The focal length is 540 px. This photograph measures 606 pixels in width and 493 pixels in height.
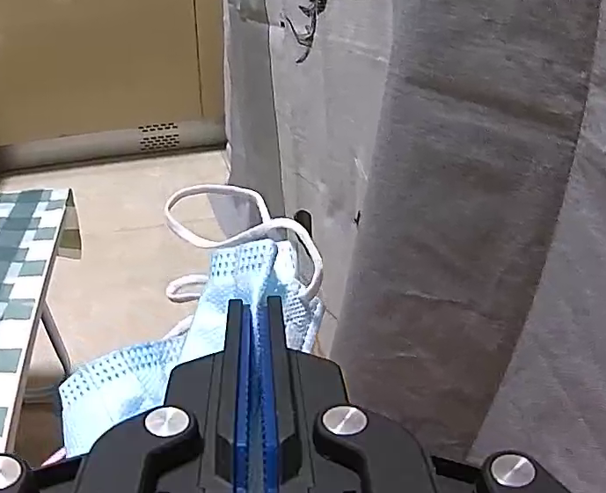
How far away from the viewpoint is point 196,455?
7.9 cm

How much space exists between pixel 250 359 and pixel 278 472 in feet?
0.104

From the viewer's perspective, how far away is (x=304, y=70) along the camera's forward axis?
0.519 meters

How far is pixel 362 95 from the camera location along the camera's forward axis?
1.375 ft

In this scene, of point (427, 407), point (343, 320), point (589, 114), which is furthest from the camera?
point (343, 320)

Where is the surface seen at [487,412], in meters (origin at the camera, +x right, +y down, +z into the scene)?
(0.113, 0.102, 0.306)

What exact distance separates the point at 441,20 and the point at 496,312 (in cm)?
15.2

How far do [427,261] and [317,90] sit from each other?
27.0 centimetres

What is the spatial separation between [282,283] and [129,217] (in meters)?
1.039

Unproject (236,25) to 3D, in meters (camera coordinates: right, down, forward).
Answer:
(-0.117, -0.395, 0.909)

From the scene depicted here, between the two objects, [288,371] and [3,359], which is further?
[3,359]

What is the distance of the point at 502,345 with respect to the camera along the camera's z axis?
0.925 ft

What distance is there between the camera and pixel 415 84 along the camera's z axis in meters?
0.257

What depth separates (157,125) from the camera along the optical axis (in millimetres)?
1288

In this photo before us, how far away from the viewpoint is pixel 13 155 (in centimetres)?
119.9

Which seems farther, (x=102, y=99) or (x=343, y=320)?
(x=102, y=99)

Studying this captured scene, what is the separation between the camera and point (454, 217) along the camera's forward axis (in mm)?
271
